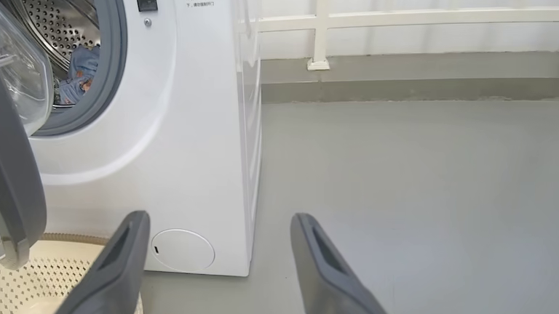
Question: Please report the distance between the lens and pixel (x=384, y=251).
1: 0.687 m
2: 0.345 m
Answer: 1

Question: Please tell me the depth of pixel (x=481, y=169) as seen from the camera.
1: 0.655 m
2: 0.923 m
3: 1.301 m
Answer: 2

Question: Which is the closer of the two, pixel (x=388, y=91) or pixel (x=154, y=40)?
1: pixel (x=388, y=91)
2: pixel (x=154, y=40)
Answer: 2

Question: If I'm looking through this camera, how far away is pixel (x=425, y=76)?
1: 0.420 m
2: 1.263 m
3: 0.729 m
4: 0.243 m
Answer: 2

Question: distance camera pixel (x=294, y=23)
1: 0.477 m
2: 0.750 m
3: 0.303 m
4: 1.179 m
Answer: 4

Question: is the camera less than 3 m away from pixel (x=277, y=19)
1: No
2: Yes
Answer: 2

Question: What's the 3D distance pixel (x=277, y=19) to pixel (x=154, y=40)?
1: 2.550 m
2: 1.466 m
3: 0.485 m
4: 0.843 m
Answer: 4

